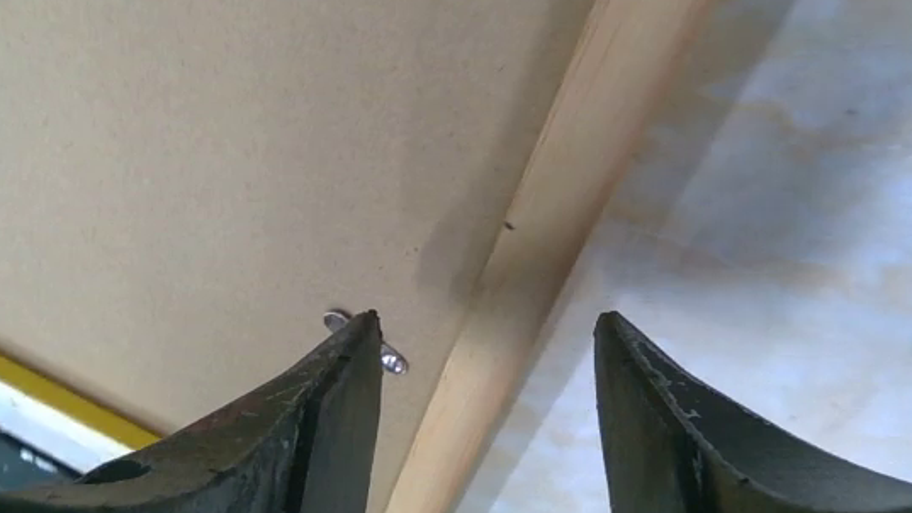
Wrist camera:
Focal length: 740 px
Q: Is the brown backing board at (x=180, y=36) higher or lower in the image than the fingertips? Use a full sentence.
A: In the image, the brown backing board at (x=180, y=36) appears higher than the fingertips.
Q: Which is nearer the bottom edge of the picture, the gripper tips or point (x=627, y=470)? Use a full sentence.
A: Point (x=627, y=470) is closer to the bottom edge than the gripper tips.
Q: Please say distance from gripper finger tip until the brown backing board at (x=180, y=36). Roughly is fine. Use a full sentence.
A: The separation between the fingertips and the brown backing board at (x=180, y=36) measures 9 cm.
